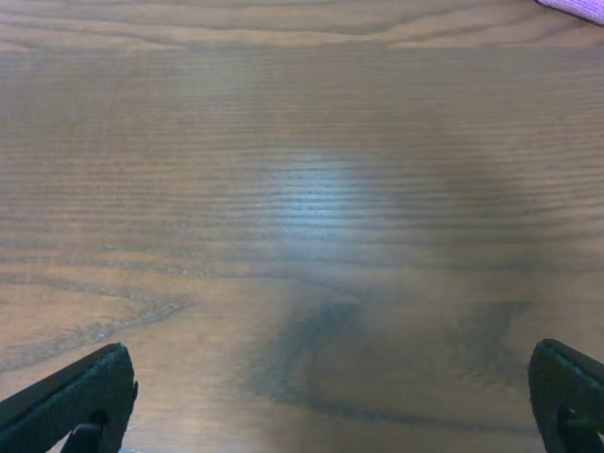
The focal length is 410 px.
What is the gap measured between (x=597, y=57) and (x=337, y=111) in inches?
7.17

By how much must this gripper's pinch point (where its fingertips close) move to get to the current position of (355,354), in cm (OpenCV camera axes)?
(1.9, 2.2, 8.4)

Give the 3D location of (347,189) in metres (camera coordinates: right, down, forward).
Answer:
(0.025, -0.020, 0.219)

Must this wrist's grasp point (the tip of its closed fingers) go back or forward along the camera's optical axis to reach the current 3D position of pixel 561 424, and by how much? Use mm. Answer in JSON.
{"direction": "back", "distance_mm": 18}

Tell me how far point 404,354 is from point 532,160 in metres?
0.135

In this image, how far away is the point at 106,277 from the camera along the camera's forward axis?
0.662ft

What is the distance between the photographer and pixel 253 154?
23.4cm

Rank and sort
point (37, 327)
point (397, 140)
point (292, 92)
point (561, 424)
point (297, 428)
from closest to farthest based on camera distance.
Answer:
point (561, 424)
point (297, 428)
point (37, 327)
point (397, 140)
point (292, 92)

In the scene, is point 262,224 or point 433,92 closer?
point 262,224

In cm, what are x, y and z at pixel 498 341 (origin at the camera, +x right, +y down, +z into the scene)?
(8.8, 5.1, 17.7)

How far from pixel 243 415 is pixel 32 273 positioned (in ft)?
0.413

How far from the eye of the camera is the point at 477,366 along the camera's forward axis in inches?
6.80

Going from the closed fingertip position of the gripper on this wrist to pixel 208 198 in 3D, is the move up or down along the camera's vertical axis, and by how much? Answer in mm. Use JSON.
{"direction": "up", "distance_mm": 50}

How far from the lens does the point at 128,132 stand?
24.5 cm

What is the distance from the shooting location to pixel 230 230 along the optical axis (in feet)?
0.691

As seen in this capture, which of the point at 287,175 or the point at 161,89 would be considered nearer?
the point at 287,175

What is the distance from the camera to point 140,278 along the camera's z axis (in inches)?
7.89

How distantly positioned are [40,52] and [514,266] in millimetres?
324

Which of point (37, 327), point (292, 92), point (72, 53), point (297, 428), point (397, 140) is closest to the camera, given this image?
point (297, 428)

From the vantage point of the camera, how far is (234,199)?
0.721ft

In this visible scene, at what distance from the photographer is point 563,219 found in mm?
205

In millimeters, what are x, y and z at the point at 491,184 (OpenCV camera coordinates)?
(103, -23, 217)

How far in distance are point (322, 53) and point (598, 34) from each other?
19.4 centimetres

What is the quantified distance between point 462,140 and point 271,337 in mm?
154

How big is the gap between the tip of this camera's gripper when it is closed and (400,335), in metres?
0.096

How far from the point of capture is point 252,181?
0.737 ft

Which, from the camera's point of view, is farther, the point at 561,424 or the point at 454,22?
the point at 454,22
